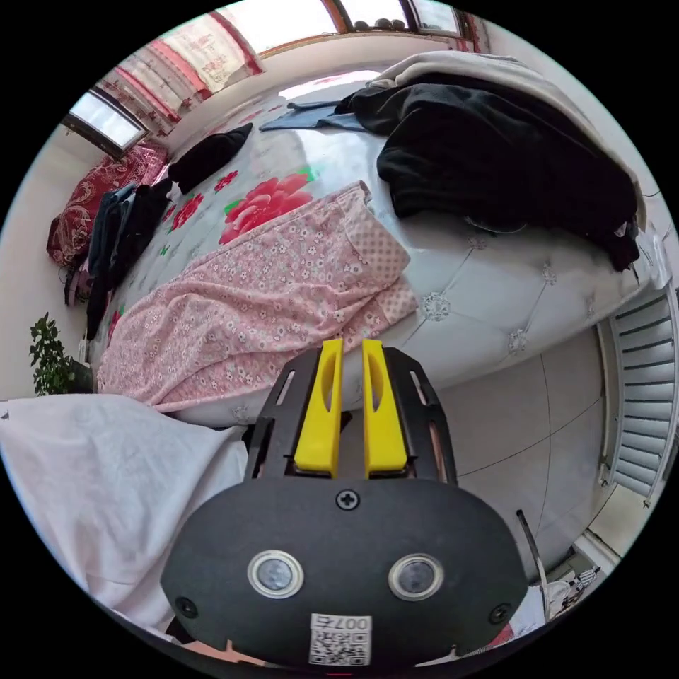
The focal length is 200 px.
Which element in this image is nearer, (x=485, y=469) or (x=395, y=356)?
(x=395, y=356)

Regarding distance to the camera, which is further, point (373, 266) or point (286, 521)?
point (373, 266)

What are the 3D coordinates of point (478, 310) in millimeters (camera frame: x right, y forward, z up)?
(143, 176, 38)

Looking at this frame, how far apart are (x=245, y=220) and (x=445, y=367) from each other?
0.38 m

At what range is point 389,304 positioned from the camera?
192 millimetres

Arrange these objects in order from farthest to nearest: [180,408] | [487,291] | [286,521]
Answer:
[180,408] > [487,291] > [286,521]

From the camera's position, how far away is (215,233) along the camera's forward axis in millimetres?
301

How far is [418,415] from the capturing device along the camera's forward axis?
72 mm

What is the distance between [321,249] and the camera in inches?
8.48

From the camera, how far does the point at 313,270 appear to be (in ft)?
0.70

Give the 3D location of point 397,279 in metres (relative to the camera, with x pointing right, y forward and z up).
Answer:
(0.059, 0.195, 0.070)

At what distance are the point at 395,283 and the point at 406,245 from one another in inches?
2.24

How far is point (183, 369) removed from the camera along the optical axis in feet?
0.79

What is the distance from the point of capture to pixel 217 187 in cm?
35.0

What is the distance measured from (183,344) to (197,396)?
0.09 meters

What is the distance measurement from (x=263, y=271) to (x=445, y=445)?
257 millimetres

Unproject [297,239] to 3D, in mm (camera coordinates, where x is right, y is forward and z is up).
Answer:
(-55, 226, 136)

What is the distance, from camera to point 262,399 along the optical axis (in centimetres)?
22.5

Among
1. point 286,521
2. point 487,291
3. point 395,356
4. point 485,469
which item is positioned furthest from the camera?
point 485,469

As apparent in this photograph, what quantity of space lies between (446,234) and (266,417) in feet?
0.84

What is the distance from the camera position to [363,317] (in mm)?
198

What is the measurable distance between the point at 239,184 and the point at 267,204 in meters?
0.16
